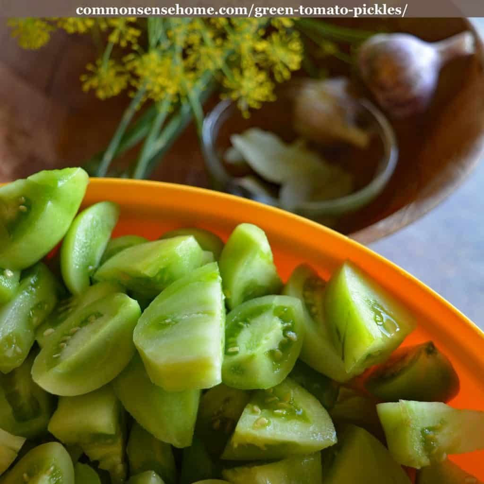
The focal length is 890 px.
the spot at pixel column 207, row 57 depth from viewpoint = 45 centimetres
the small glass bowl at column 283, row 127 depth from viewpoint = 50 centimetres
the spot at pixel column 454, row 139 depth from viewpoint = 44 centimetres
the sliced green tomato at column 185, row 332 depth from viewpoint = 30 centimetres
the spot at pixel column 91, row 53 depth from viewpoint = 50 centimetres
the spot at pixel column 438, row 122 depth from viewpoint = 47 centimetres
